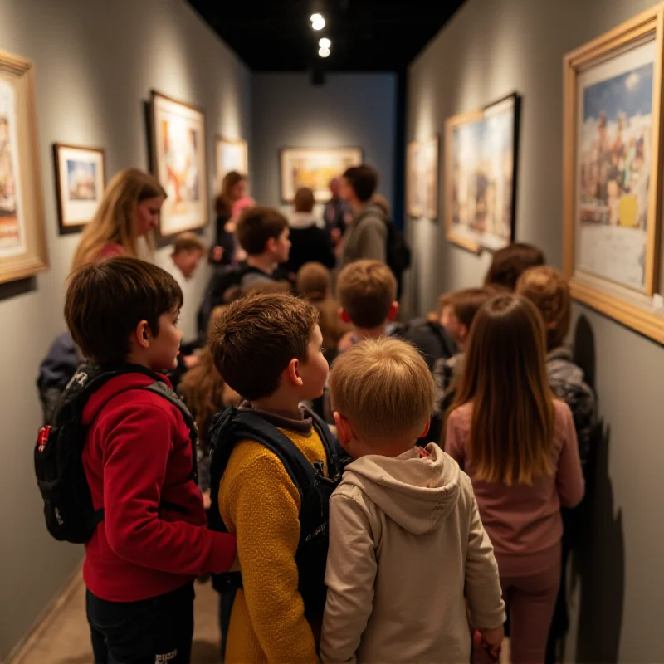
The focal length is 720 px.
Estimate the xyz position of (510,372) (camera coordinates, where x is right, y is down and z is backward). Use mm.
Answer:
(504, 113, -2033)

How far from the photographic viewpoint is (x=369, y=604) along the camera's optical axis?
1.42m

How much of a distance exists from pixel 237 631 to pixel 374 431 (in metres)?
0.51

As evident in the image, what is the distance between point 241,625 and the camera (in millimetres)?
1473

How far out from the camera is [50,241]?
127 inches

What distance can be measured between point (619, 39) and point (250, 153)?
30.2 ft

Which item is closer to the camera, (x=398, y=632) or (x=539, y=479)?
(x=398, y=632)

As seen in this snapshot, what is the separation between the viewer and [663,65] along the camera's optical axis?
6.62ft

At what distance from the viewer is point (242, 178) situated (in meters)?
6.57

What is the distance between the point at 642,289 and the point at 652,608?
95 centimetres

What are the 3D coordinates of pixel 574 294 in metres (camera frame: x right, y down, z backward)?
(0.99, -0.15, -2.93)

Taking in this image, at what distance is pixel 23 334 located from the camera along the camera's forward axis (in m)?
2.94

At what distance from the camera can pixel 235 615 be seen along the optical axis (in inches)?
58.8

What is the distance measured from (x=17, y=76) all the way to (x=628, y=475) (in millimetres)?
2647

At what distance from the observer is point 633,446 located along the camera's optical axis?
7.59 ft

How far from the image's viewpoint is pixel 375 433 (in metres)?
1.42

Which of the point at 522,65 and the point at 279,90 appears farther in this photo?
the point at 279,90

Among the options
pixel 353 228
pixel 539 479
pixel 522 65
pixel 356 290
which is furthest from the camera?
pixel 353 228

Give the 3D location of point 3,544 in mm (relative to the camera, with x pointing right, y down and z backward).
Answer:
(-1264, 820, -2779)

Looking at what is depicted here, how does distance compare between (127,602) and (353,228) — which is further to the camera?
(353,228)

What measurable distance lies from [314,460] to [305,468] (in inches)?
3.0

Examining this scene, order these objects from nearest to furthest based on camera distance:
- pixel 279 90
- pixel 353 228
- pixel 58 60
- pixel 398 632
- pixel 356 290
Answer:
1. pixel 398 632
2. pixel 356 290
3. pixel 58 60
4. pixel 353 228
5. pixel 279 90

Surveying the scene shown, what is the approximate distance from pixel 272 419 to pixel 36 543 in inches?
83.5
